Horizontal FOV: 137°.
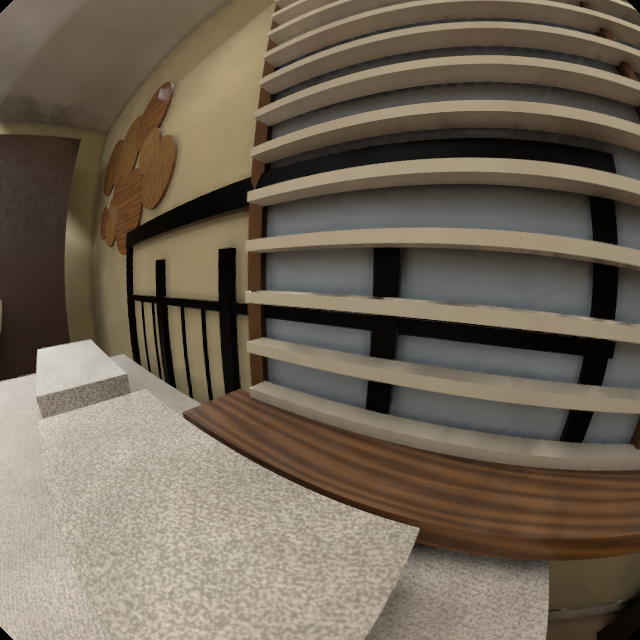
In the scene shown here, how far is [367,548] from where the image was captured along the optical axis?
17.6 centimetres

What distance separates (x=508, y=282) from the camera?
364 mm

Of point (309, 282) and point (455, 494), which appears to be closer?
point (455, 494)

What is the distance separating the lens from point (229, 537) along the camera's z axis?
0.18 meters

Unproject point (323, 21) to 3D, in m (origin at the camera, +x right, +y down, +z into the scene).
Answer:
(0.010, -0.820, 0.400)

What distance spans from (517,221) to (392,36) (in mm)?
449

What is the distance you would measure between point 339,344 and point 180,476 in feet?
1.27

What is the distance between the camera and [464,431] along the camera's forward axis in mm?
410

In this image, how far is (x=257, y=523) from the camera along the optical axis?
8.02 inches

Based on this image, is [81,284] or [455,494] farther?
[81,284]

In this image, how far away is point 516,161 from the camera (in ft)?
0.88

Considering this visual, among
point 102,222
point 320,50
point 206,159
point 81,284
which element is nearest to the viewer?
point 320,50

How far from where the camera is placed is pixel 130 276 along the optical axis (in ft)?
3.74

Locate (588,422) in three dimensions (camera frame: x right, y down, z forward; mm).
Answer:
(482, 184, 279)

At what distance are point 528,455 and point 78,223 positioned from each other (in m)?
3.12

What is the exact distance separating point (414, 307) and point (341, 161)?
0.32 metres

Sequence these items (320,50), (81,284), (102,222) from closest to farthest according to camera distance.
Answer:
1. (320,50)
2. (102,222)
3. (81,284)

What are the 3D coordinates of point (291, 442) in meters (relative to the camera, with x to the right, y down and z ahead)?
(-0.051, 0.220, 0.445)

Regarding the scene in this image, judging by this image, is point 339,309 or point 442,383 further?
point 339,309

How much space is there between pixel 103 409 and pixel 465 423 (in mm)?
683

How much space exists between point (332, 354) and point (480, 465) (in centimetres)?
34.5

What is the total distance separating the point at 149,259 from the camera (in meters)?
1.01

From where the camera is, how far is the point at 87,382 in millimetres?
457
